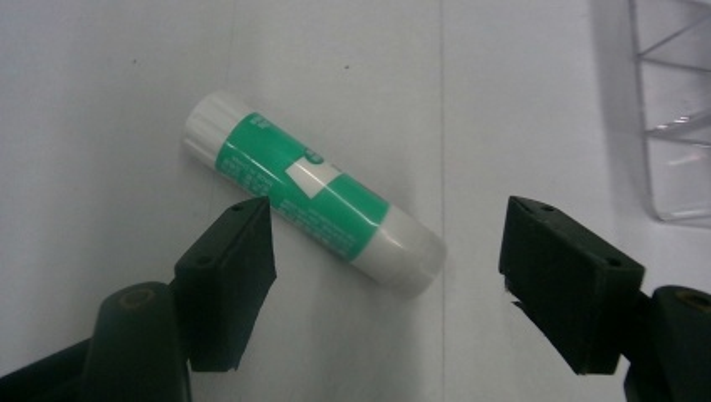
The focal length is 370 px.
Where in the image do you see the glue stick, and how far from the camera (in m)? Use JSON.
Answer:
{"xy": [311, 203], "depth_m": 0.119}

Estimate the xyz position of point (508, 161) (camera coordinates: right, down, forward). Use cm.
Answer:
(6.9, -1.8, 16.3)

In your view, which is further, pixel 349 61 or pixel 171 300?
pixel 349 61

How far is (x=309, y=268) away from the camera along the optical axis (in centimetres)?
13.9

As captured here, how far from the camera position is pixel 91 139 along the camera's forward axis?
0.133 meters

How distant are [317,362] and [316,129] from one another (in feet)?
0.297

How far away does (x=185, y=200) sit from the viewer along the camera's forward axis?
0.135m

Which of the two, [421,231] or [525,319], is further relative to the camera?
[525,319]

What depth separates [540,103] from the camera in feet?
0.562

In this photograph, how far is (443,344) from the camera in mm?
143

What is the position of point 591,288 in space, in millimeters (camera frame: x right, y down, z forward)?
(45, 17, 69)

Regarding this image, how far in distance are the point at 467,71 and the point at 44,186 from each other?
17.5 centimetres

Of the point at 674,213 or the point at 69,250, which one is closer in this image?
the point at 69,250

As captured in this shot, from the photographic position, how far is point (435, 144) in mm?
158

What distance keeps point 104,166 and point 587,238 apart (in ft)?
0.500

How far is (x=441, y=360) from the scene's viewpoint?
0.142 meters

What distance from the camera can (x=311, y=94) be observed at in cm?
15.2

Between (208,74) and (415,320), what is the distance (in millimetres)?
128
